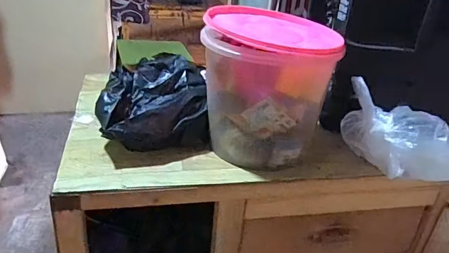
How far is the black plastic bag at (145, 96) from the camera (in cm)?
79.5
